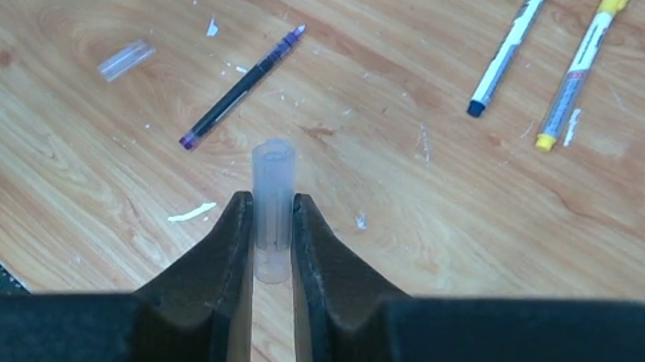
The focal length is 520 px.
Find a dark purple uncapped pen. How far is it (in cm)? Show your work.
Pixel: (244, 87)
Edge pixels: (183, 147), (304, 25)
Size in the image = √((304 − 183)² + (147 − 25)²) = 172 px
Actual size ≈ 12.1 cm
Distance = focal length × actual size ÷ size in the image = 520 × 12.1 ÷ 172 = 36.6 cm
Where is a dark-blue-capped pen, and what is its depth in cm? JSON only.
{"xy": [519, 25], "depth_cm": 33.6}
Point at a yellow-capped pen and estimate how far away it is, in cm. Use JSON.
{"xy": [585, 53], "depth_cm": 32.4}
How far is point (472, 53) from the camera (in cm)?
34.6
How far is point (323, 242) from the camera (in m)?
0.105
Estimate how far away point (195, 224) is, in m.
0.346
